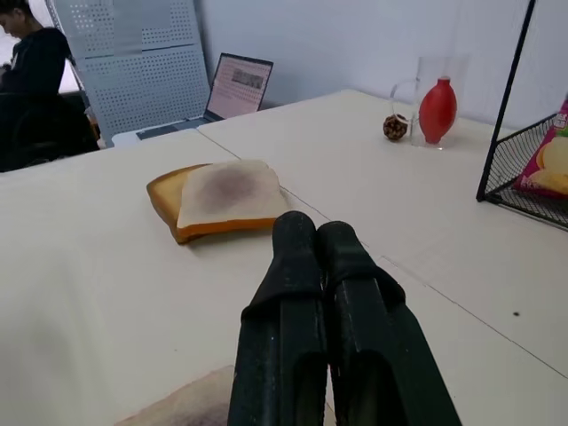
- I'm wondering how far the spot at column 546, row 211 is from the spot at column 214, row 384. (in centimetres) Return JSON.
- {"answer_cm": 34.3}
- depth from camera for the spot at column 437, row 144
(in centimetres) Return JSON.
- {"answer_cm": 49.5}
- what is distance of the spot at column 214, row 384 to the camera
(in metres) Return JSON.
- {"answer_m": 0.200}
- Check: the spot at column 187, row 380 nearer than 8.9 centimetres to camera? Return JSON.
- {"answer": false}
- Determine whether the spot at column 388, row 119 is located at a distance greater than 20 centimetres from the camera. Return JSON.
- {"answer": true}
